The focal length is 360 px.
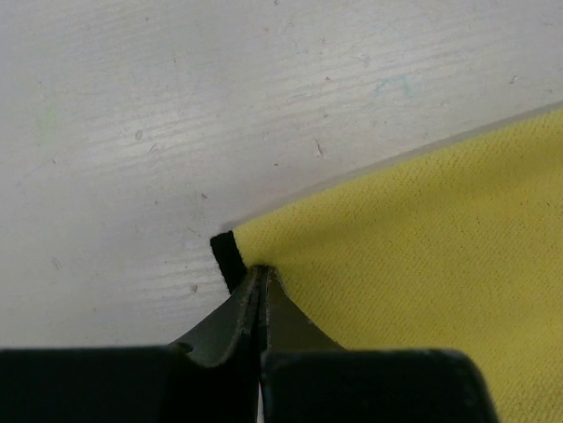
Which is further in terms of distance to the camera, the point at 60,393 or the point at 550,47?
the point at 550,47

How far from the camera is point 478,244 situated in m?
0.142

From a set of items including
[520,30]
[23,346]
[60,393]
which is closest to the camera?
[60,393]

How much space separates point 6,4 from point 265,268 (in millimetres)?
145

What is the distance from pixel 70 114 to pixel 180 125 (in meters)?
0.046

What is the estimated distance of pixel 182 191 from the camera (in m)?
0.149

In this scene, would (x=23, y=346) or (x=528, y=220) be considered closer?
(x=528, y=220)

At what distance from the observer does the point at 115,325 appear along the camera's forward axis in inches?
6.31

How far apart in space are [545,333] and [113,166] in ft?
0.619

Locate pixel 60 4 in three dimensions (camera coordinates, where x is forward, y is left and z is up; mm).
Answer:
(141, 86, 81)

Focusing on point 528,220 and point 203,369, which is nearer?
point 203,369

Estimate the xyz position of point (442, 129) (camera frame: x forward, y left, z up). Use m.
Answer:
(0.140, -0.063, 0.032)

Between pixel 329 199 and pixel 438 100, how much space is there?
57 mm

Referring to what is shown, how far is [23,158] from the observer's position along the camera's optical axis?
0.151m

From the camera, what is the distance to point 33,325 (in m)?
0.163

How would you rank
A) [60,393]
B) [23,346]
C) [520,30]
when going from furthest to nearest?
[23,346] → [520,30] → [60,393]

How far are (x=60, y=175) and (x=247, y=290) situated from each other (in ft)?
0.323

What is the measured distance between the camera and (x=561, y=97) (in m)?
0.136

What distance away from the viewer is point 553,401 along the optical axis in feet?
0.475

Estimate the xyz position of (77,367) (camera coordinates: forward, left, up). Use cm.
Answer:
(3.3, 1.8, -1.4)

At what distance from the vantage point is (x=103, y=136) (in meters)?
0.148

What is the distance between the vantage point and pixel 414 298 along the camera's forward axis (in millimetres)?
146

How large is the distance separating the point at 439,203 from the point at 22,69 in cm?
17.4
